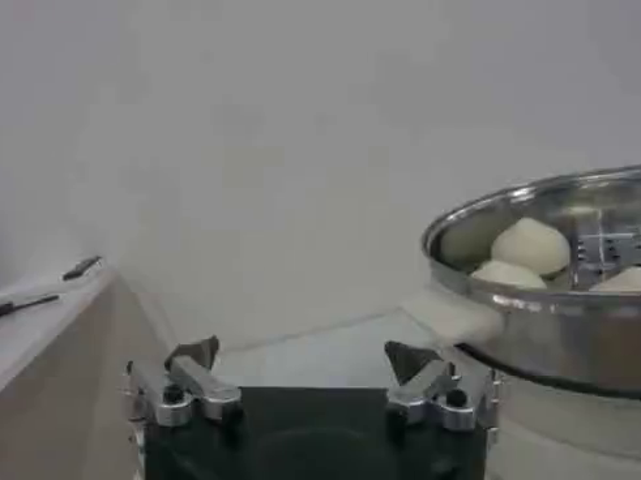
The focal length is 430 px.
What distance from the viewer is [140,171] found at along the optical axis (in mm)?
673

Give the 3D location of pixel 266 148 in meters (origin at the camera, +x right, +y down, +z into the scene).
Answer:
(-0.085, -0.145, 0.674)

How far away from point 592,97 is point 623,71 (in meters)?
0.050

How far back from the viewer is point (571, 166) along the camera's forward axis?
0.703 meters

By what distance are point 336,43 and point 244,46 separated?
134 mm

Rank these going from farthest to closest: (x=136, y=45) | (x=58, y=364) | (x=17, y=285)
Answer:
1. (x=58, y=364)
2. (x=17, y=285)
3. (x=136, y=45)

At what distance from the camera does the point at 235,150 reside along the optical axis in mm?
673

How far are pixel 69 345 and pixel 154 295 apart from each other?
0.636 feet

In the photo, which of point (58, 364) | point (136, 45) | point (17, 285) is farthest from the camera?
point (58, 364)

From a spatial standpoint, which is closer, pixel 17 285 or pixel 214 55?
pixel 214 55

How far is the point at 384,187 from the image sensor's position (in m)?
0.701

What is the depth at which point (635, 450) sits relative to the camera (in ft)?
1.000

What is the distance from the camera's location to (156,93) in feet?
2.100

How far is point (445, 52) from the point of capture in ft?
2.108

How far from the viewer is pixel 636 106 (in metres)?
0.679

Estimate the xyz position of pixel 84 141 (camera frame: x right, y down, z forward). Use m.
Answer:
(-0.377, -0.158, 0.654)

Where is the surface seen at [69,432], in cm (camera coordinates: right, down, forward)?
(-49.7, 38.2, 80.7)

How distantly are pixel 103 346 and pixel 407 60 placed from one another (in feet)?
2.323

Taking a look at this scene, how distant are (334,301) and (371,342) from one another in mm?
101

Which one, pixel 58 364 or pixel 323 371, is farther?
pixel 58 364

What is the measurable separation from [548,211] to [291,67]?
39.8 centimetres

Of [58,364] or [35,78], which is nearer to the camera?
[35,78]

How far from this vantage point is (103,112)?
0.644m
